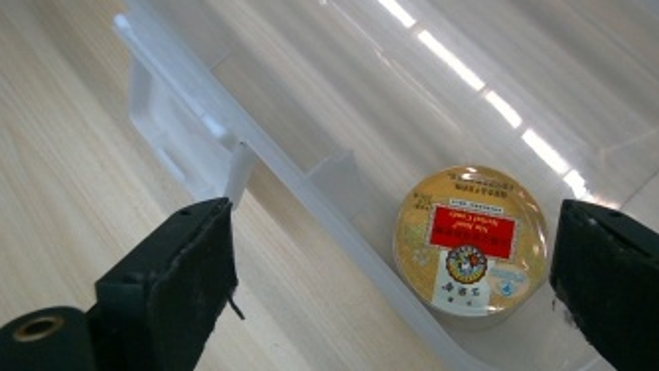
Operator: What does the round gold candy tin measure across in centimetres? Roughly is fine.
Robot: around 7 centimeters
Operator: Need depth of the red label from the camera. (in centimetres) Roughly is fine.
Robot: around 20 centimeters
